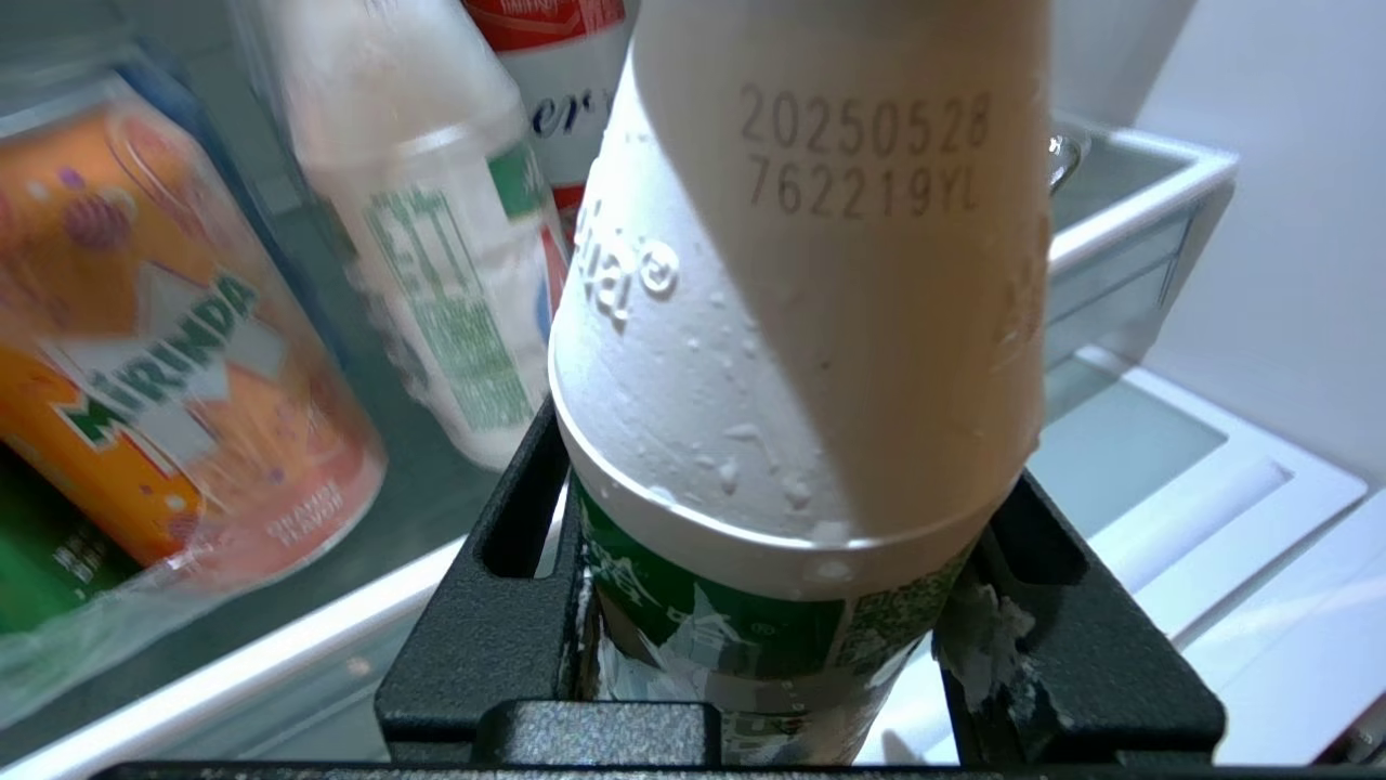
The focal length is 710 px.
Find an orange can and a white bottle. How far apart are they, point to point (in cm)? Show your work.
Orange can: at (180, 410), depth ≈ 14.3 cm
White bottle: at (402, 95), depth ≈ 14.4 cm
Offset across the image ≈ 7.9 cm
Depth offset = 14.4 - 14.3 = 0.1 cm
Straight-line distance = √(offset across the image² + depth offset²) = √(7.9² + 0.1²) = 7.9 cm
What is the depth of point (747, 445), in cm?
6.4
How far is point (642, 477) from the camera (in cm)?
7.0
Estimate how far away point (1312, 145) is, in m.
0.249
